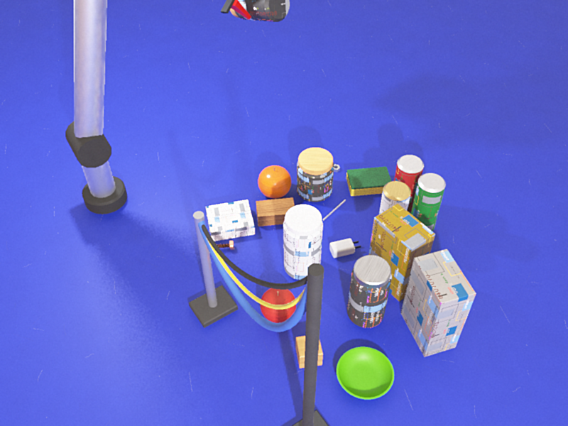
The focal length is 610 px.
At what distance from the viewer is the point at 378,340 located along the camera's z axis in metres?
1.111

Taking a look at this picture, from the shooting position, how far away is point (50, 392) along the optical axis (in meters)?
1.048

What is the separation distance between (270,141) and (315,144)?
11.0 cm

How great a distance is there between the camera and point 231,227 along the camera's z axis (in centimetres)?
125.8

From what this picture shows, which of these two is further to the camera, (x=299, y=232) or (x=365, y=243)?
(x=365, y=243)

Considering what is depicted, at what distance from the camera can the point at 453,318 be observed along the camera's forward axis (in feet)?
3.328

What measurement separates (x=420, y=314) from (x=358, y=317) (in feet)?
0.368

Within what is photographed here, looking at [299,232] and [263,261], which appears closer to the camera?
[299,232]

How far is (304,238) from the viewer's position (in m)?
1.106

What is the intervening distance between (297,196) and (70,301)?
51.8cm

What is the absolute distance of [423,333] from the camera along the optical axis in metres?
1.064

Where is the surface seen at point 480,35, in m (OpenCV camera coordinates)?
(0.574, -0.518, 1.793)

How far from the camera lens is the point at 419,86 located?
1627 mm

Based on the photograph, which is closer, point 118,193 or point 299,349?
point 299,349

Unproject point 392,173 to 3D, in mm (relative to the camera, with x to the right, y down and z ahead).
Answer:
(249, -90, 1405)

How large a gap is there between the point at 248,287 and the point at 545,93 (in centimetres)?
97.3

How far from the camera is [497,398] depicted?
1.035 metres
